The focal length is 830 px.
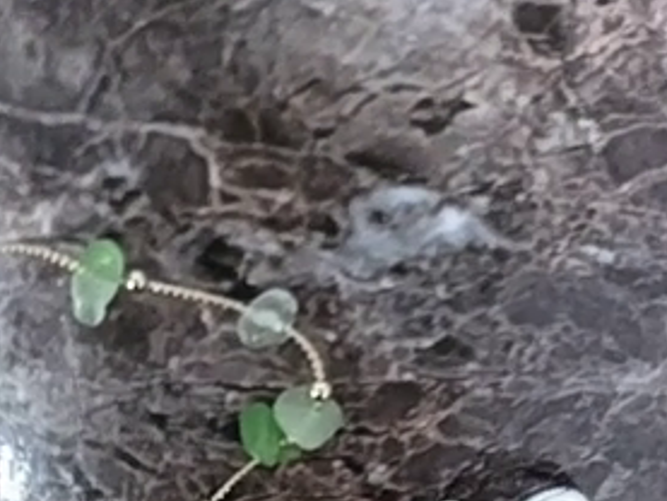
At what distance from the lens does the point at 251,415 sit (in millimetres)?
95

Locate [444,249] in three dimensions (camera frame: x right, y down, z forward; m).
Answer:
(0.013, 0.000, 0.095)

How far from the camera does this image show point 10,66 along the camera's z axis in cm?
8.5

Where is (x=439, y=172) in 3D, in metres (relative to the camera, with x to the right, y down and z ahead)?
(0.012, -0.009, 0.093)

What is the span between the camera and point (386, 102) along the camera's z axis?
0.091 m

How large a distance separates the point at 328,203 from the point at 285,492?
0.036m

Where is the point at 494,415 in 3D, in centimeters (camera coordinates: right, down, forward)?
(2.0, 2.1, 10.1)

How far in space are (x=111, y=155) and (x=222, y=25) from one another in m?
0.019

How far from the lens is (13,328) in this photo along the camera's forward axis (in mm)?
91

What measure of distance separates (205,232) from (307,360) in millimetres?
19

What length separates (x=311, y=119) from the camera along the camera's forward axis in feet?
0.296

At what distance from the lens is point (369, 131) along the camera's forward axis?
9.1 cm

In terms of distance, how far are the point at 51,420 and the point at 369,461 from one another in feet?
0.128

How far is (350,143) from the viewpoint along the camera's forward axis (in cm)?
9.1

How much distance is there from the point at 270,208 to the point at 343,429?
2.9 cm

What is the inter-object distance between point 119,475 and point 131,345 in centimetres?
1.7

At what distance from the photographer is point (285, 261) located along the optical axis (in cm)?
9.3

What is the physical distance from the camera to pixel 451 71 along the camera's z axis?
91mm
